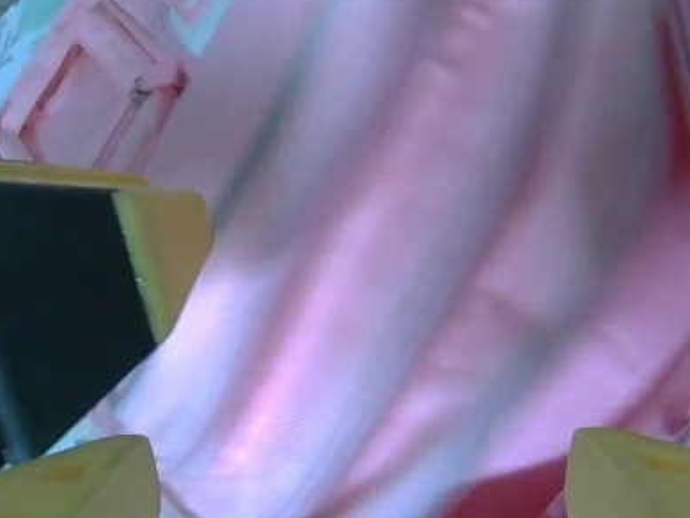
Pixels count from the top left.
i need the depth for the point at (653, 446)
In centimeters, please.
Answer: Its depth is about 9 cm.
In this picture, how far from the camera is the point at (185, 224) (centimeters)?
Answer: Roughly 16 cm from the viewpoint.
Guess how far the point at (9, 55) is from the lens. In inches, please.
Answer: 25 in from the camera.
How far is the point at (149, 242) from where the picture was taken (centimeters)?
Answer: 14 cm.
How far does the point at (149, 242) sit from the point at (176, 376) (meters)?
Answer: It's about 0.06 m.
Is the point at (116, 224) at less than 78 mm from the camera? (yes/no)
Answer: No.
